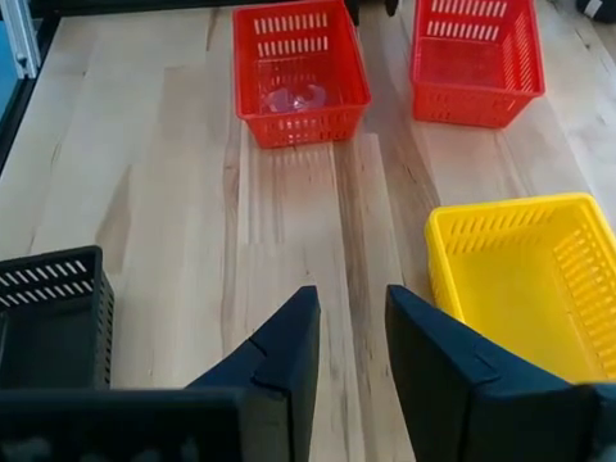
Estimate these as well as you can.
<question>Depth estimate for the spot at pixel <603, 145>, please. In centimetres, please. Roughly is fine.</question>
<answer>It's about 38 centimetres away.</answer>
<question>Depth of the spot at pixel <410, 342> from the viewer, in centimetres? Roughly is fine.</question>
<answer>Close to 8 centimetres.</answer>
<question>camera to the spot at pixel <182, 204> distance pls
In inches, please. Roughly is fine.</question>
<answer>Roughly 14 inches from the viewpoint.</answer>
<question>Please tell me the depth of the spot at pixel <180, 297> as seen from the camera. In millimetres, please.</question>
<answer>Approximately 323 millimetres.</answer>
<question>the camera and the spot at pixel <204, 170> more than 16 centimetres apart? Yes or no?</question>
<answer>yes</answer>
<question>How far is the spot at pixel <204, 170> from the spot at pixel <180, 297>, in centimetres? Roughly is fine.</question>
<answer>Approximately 12 centimetres.</answer>
